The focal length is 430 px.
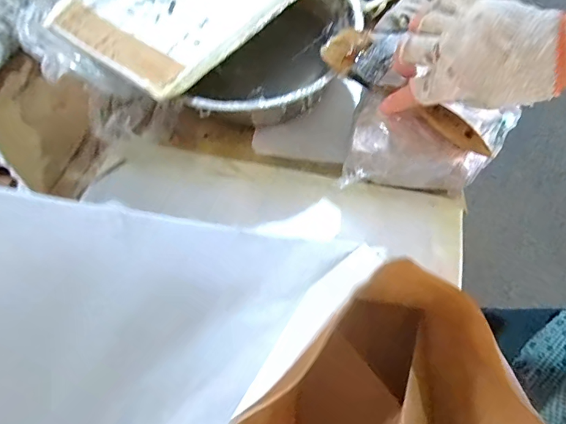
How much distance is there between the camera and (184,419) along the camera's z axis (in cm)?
33.6

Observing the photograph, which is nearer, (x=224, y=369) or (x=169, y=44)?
(x=224, y=369)

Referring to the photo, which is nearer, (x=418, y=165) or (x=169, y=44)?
(x=418, y=165)

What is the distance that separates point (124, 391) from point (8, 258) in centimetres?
12.6

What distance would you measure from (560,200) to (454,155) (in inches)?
38.27

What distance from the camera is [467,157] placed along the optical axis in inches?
15.06

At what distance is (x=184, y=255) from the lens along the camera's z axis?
14.42 inches

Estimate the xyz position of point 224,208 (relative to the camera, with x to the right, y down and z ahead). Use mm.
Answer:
(-54, -4, 439)

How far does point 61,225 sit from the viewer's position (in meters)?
0.34

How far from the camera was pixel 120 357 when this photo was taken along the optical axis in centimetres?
34.5

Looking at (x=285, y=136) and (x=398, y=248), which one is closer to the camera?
(x=398, y=248)

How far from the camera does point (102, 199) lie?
453mm

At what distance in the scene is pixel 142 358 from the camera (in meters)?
0.35

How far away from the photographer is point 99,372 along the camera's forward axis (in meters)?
0.34

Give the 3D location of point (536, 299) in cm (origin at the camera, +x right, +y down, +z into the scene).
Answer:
(63.4, 22.0, 100.3)

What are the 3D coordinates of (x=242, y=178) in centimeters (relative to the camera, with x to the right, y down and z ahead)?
(-3.9, -3.5, 45.6)

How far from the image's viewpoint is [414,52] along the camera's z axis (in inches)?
13.15

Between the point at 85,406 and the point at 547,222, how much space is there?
45.88 inches

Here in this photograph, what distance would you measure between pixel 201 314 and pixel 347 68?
0.25 m

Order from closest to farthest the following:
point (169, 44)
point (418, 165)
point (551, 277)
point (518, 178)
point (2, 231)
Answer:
point (2, 231), point (418, 165), point (169, 44), point (551, 277), point (518, 178)

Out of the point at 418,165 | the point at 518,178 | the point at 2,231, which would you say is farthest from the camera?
the point at 518,178

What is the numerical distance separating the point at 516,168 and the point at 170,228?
109.2 centimetres

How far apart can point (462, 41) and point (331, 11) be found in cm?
21.6
